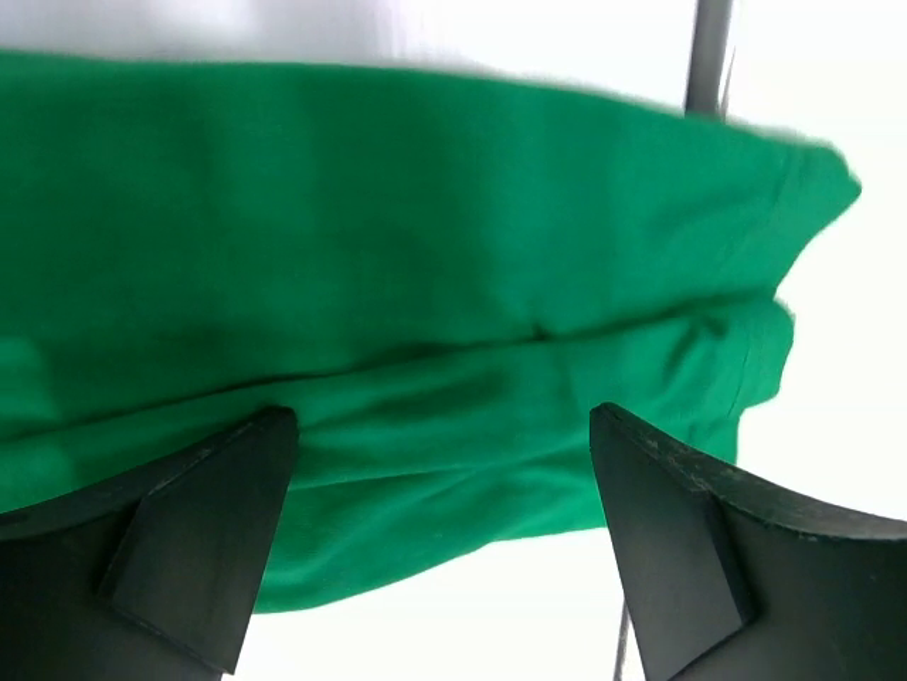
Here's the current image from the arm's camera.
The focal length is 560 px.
(1) How far must the end effector move forward until its tips are level with the green cloth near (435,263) in cm?
Solution: 1.7 centimeters
